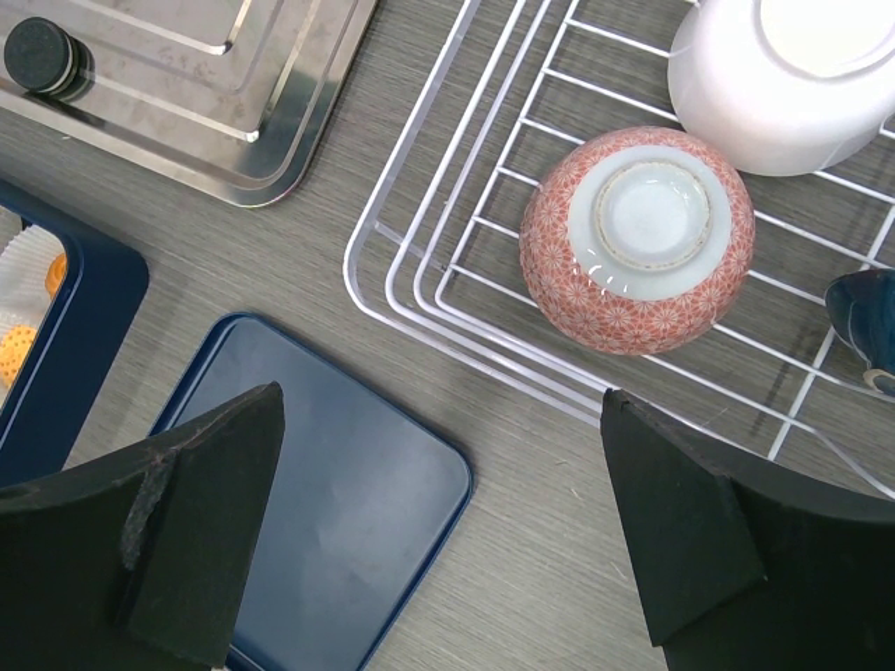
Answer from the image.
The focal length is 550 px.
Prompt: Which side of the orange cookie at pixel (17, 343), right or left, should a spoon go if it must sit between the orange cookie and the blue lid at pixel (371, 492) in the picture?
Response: right

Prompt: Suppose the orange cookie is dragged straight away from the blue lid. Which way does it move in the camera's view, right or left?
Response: left

